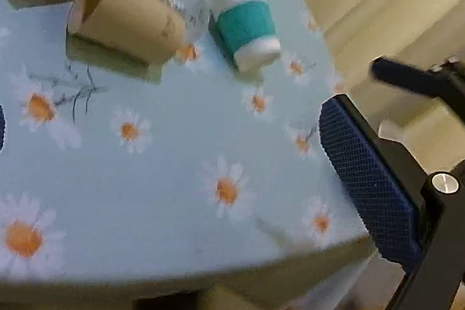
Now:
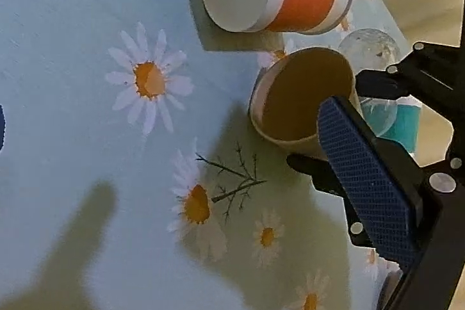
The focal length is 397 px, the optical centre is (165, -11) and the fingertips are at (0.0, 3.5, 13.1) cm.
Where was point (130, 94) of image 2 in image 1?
out of view
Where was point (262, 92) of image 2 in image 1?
[74, 24]
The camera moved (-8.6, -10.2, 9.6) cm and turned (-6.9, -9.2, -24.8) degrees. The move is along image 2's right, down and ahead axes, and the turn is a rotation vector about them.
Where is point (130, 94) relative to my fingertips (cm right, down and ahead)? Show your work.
In image 1: out of view, so can't triangulate
Depth by eye ≈ 19.0 cm
Right of the camera = (x − centre x) × depth ÷ focal length = (130 − 165) × 19.0 ÷ 397 = -1.7 cm
Down from the camera = (y − centre y) × depth ÷ focal length = (94 − (-11)) × 19.0 ÷ 397 = 5.0 cm
From the fingertips = (right, down, depth) − fingertips = (-1.7, 5.0, 19.0) − (0.0, 3.5, 13.1) = (-1.7, 1.5, 5.9) cm
Between the fingers? no
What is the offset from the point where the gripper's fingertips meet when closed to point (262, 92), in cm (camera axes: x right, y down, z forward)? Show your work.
In image 1: (74, 24)
Lens distortion: small
Without the rotation = (74, 24) rotated by (6.9, 9.2, 24.8) degrees = (141, -50)
Parallax in y = -50 − 92 = -142 px
Pixels from centre = -50 − (-11) = -39 px
Depth = (focal length × move down − pixels from centre × move ahead) ÷ parallax = (397 × (-10.2) − (-39) × 9.6) ÷ (-142) = (-4049.4 − (-374.4)) ÷ (-142) = -3675 ÷ (-142) = 25.9 cm
Right of the camera ≈ 6.6 cm
Down from the camera ≈ 7.0 cm
From the fingertips = (right, down, depth) − fingertips = (6.6, 7.0, 25.9) − (0.0, 3.5, 13.1) = (6.6, 3.5, 12.8) cm
Between the fingers? no
